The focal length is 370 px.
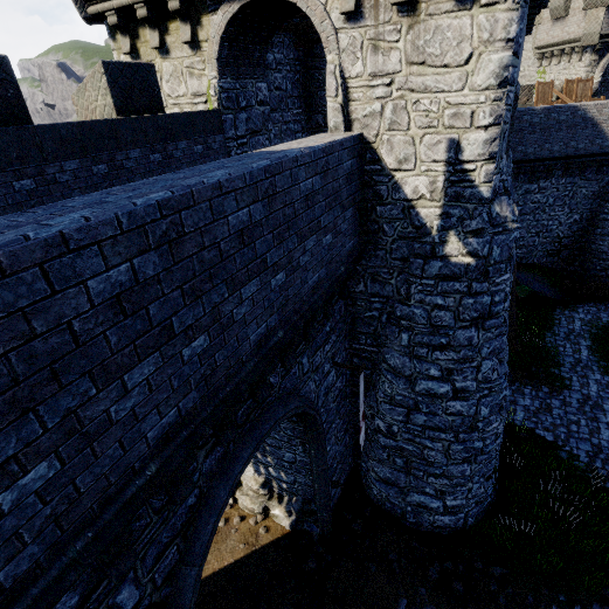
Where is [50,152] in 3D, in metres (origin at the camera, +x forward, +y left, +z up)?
(5.99, 4.01, 2.40)

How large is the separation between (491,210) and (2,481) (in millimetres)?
8608

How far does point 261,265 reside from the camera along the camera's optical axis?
526cm

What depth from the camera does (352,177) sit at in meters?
7.88

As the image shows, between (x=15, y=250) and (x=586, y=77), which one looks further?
(x=586, y=77)

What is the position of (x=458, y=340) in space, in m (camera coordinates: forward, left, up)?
(8.95, -3.73, -0.88)

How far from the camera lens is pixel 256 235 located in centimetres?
505

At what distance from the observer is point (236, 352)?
16.5 ft

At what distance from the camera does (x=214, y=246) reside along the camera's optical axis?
170 inches

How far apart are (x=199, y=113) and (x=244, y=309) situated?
19.4ft

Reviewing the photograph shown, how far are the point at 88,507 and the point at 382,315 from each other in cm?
794

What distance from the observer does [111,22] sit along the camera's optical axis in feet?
30.3

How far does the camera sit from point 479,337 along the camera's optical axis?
8.92 m

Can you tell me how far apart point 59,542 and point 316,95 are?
16.9 m

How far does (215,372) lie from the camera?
4.70m

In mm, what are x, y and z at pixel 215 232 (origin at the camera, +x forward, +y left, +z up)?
(4303, 1013, 827)

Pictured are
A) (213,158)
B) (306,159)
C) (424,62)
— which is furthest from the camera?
(213,158)

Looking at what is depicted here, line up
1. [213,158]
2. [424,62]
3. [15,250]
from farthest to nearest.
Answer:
[213,158], [424,62], [15,250]

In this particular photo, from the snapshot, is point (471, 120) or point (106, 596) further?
point (471, 120)

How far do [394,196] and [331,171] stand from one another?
86.0 inches

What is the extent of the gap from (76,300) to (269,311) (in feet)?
9.73

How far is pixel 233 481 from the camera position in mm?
5929

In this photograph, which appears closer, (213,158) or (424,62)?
(424,62)
